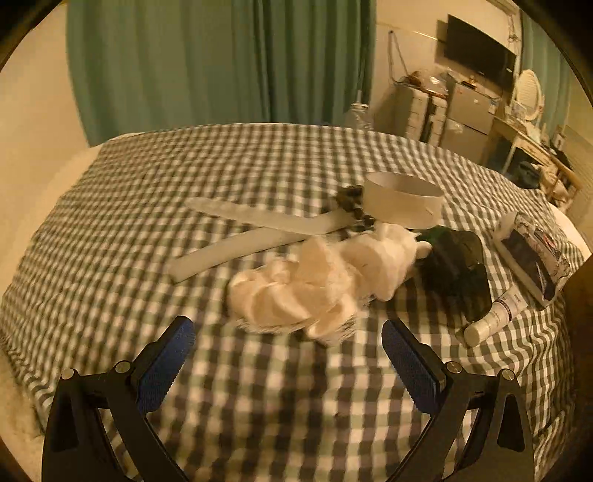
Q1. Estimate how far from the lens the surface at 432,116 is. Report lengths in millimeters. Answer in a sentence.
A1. In this image, the depth of the surface at 432,116 is roughly 1086 millimeters.

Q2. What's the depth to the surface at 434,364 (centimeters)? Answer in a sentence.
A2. The surface at 434,364 has a depth from the camera of 6.5 centimeters.

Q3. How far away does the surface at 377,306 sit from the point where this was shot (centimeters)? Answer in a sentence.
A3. The surface at 377,306 has a depth from the camera of 16.5 centimeters.

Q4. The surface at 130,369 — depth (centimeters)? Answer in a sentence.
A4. The surface at 130,369 lies at roughly 6.0 centimeters from the camera.

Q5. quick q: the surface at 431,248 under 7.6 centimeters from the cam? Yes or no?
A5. no

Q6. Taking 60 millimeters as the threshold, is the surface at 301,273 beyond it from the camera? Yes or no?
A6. yes

